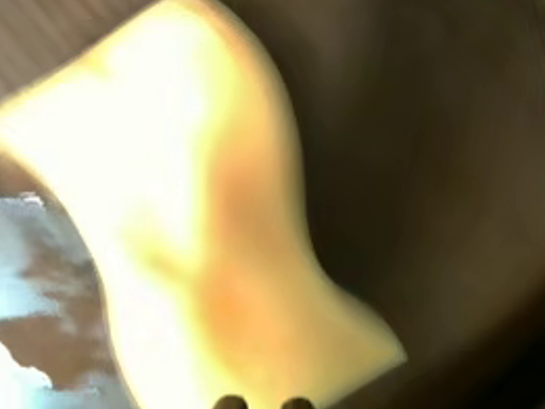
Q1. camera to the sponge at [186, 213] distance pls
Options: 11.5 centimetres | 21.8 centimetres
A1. 21.8 centimetres

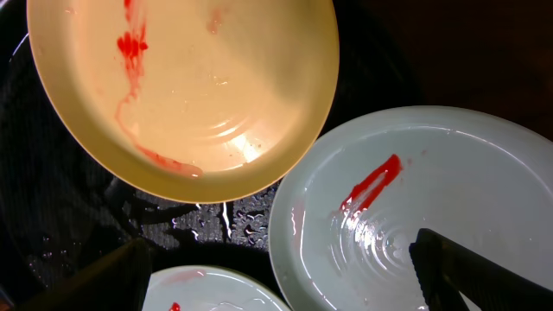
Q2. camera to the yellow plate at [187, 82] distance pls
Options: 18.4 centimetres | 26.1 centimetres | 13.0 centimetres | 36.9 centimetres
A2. 18.4 centimetres

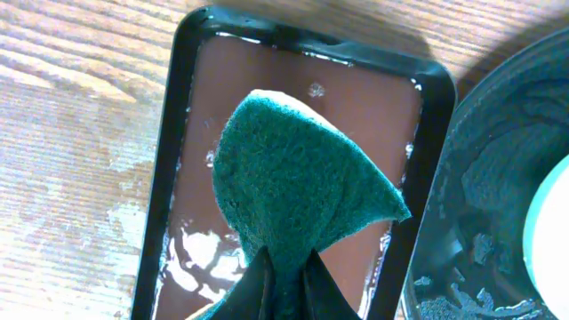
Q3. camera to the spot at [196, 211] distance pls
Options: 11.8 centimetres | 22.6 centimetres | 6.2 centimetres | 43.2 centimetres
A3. 22.6 centimetres

